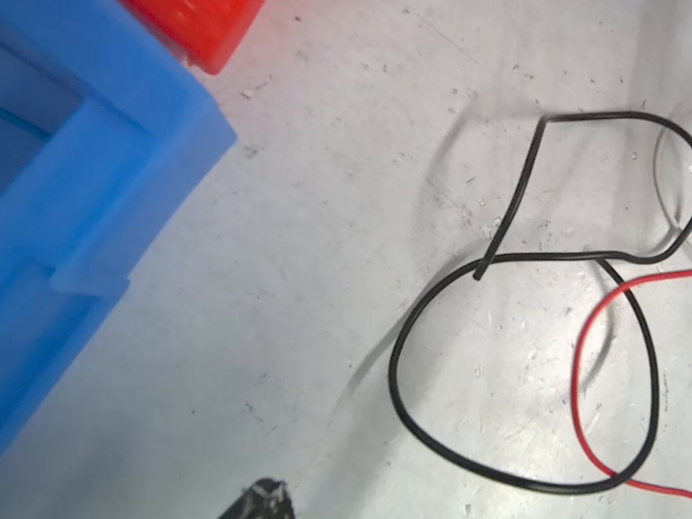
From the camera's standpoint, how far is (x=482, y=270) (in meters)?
0.149

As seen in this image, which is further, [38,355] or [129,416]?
[129,416]

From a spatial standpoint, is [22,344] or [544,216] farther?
[544,216]

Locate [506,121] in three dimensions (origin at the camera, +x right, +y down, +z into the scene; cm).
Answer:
(5.5, -4.4, 15.3)

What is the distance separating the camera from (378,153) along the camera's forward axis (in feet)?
0.493

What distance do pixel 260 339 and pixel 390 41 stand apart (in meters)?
0.093

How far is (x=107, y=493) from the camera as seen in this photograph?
0.146 m

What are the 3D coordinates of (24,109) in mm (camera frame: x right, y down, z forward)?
(-77, -36, 142)

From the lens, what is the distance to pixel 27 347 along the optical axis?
10.5 centimetres

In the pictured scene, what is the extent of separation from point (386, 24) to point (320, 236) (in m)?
0.067

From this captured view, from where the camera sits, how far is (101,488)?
5.74 inches

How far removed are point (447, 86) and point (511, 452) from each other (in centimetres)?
11.4

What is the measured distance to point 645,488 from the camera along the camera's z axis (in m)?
0.155

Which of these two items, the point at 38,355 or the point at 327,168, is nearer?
the point at 38,355

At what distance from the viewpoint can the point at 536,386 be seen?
153 millimetres

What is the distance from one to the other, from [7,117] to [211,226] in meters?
0.052

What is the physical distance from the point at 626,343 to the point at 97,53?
164 millimetres

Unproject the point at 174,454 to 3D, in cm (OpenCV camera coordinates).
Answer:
(-4.2, 4.8, 14.7)

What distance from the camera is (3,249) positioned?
0.301 feet

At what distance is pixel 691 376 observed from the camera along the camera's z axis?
157 millimetres

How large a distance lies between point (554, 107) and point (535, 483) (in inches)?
4.67
